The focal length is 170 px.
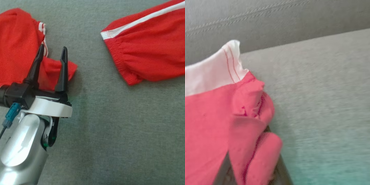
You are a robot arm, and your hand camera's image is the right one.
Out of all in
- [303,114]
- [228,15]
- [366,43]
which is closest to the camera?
[303,114]

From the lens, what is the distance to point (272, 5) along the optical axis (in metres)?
0.294

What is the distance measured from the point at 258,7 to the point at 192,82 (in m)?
0.214

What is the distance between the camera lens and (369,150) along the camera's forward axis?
10.0 centimetres

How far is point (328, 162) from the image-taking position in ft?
0.316

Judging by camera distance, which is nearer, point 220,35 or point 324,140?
point 324,140

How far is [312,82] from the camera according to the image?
140 millimetres

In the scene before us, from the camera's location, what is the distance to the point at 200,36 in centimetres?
29.4

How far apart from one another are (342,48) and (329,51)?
1.2 centimetres

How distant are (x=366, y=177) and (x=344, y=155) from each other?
15 millimetres

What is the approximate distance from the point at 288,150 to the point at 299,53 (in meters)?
0.104

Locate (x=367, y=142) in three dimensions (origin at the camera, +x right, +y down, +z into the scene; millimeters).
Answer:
(51, 29, 103)

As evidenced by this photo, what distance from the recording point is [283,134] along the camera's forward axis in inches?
4.32

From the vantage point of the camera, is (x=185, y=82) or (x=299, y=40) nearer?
(x=185, y=82)

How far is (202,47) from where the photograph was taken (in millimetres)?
300

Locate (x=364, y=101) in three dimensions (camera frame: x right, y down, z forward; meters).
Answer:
(0.057, 0.006, 0.123)

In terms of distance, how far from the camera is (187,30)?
0.954 feet

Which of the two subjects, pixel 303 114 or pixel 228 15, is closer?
pixel 303 114

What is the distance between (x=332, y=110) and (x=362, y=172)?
0.136ft

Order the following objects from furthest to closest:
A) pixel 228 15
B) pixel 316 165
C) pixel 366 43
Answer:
pixel 228 15 > pixel 366 43 > pixel 316 165

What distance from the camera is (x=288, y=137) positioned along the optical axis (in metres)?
0.108

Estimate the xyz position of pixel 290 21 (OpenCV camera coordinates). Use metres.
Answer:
(0.021, -0.116, 0.302)

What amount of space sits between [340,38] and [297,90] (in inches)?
3.55
